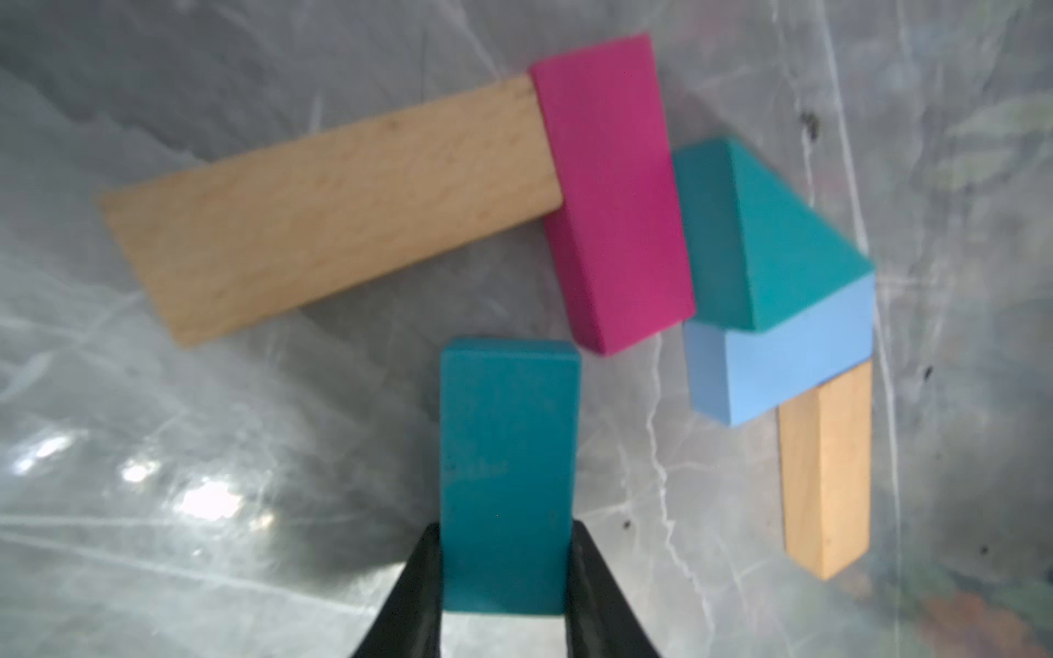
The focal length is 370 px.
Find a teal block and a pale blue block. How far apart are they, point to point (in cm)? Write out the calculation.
Teal block: at (524, 508), depth ~ 7.5 cm
Pale blue block: at (751, 371), depth ~ 9.7 cm
Gap in the image plane ~ 6.5 cm
Depth gap = 9.7 - 7.5 = 2.2 cm
Distance = sqrt(gap in the image plane**2 + depth gap**2) = sqrt(6.5**2 + 2.2**2) = 6.9 cm
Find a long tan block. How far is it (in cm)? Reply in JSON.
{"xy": [824, 421], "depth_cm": 11.0}
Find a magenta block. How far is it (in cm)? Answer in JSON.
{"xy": [616, 229], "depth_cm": 7.8}
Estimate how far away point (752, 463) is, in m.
0.124
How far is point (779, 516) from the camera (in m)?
0.134
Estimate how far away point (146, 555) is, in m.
0.075
